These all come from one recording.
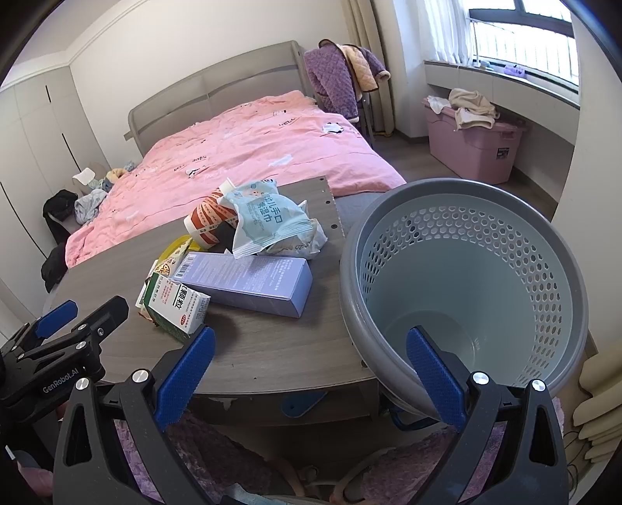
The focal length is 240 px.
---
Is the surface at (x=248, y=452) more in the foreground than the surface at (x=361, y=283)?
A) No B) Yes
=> A) No
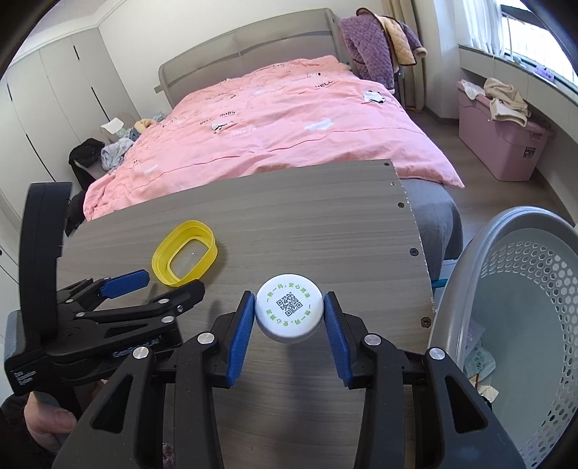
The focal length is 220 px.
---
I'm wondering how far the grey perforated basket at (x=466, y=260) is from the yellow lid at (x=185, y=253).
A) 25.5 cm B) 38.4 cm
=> A) 25.5 cm
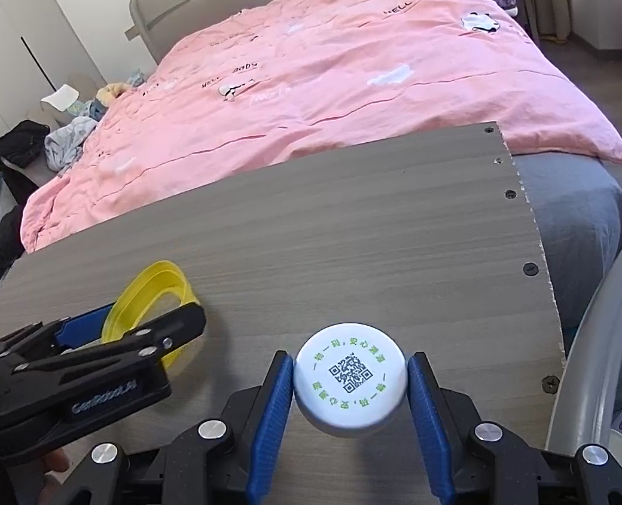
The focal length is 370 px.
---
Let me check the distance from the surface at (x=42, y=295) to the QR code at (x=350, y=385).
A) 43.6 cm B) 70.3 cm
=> A) 43.6 cm
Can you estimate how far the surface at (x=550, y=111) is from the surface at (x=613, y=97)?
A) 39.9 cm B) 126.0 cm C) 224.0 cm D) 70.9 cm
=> B) 126.0 cm
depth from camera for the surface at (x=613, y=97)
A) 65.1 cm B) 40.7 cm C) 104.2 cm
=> C) 104.2 cm
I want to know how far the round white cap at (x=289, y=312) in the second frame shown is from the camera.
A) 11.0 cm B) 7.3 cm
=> A) 11.0 cm
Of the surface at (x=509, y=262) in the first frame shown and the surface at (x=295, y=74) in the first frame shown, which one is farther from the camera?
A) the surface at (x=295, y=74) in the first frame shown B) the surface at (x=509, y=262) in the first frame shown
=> A) the surface at (x=295, y=74) in the first frame shown
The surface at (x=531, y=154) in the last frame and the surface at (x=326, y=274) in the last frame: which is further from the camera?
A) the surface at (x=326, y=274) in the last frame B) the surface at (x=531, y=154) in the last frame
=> B) the surface at (x=531, y=154) in the last frame
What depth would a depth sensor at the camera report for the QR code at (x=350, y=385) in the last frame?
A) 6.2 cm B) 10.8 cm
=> B) 10.8 cm
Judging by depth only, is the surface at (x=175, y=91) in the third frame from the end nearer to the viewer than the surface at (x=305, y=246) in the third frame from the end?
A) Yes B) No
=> B) No
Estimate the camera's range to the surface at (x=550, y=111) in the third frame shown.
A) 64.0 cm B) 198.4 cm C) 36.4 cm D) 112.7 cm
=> C) 36.4 cm
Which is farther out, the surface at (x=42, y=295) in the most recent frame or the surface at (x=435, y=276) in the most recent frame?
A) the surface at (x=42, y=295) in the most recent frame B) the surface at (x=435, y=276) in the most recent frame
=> A) the surface at (x=42, y=295) in the most recent frame
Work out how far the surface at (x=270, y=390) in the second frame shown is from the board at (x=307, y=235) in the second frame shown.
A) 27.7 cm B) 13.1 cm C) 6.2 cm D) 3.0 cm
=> B) 13.1 cm
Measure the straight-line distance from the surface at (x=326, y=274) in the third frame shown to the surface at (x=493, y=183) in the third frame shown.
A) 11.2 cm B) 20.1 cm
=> A) 11.2 cm
